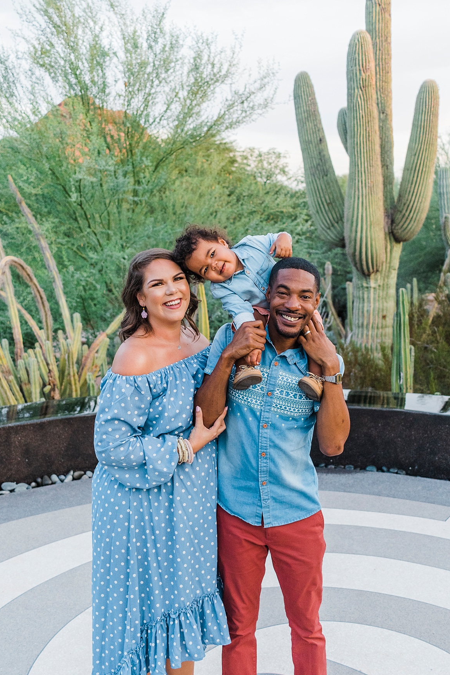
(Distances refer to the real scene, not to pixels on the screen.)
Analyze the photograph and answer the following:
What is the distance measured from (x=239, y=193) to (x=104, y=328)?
4.64 metres

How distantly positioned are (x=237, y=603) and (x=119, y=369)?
0.92 metres

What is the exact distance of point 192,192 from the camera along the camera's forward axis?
39.0 ft

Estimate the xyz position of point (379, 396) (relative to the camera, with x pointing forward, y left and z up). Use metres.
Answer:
(4.90, -1.37, -0.52)

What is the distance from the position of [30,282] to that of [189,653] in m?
4.58

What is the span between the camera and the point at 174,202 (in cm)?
1136

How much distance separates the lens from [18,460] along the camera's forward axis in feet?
14.4

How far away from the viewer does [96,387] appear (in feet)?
20.7

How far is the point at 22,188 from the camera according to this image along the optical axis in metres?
10.4

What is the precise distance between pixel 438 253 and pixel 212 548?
13649 millimetres

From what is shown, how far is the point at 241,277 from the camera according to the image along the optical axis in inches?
89.3

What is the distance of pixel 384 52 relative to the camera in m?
8.43

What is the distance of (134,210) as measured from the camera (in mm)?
11475

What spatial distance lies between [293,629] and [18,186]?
10.2 m

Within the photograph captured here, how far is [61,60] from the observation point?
10756 mm

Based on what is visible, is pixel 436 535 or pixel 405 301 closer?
pixel 436 535

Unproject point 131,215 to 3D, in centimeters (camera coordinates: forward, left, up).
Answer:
(1116, 189, 246)

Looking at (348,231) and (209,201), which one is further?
(209,201)

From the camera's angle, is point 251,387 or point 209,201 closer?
point 251,387

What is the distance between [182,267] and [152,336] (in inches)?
12.3

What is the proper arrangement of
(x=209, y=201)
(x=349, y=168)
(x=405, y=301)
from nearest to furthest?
1. (x=405, y=301)
2. (x=349, y=168)
3. (x=209, y=201)

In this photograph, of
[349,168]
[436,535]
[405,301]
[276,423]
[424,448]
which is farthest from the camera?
[349,168]

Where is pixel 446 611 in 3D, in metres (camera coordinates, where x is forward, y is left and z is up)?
(2.75, -1.10, -1.36)
